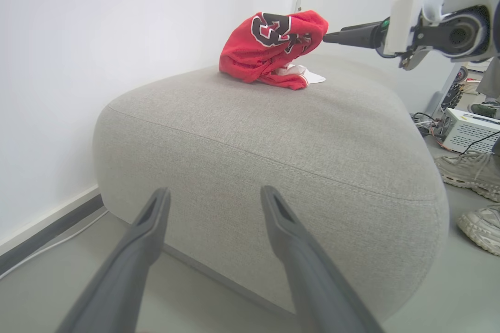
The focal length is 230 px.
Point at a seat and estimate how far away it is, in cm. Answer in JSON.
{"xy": [275, 138], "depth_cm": 28.8}
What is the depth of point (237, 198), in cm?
28.7
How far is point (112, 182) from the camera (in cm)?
40.4
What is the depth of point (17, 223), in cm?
47.0
